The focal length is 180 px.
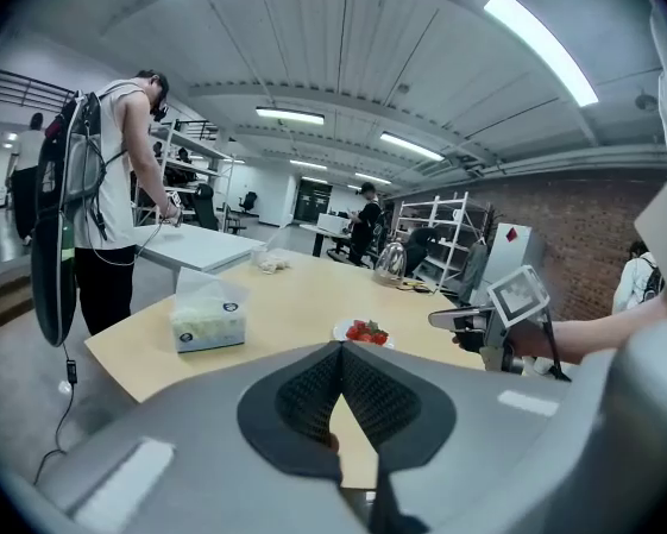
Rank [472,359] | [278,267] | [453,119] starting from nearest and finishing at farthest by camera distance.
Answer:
1. [472,359]
2. [278,267]
3. [453,119]

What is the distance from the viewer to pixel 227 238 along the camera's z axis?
1009mm

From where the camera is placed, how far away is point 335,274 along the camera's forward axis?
85.5 centimetres

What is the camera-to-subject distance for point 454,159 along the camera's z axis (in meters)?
2.811

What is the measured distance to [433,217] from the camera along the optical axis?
3.517 meters

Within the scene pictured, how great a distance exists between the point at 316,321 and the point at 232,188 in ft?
19.275

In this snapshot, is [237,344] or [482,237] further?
[482,237]

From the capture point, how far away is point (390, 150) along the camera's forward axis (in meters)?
3.633

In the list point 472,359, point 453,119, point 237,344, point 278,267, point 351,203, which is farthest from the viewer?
point 351,203

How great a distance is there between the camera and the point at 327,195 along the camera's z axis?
4.894 m

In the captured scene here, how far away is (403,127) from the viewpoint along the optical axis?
249.3 cm

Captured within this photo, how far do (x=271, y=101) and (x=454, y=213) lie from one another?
373.9 cm

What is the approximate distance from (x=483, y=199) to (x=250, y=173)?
5.943m

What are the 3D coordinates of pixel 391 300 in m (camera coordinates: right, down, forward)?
(0.233, 0.135, 0.695)

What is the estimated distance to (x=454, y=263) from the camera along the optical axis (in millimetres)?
3341

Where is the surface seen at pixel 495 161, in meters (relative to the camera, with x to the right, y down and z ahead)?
(2.911, -1.873, 2.224)

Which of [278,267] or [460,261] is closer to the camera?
[278,267]

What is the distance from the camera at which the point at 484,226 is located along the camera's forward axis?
2.534 m

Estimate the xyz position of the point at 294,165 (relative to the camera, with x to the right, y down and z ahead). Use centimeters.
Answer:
(-114.2, -289.4, 464.8)

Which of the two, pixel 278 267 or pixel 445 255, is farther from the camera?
pixel 445 255

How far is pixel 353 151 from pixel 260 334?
15.124 ft

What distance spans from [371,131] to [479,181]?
95.40 inches

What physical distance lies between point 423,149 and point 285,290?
3.219 meters
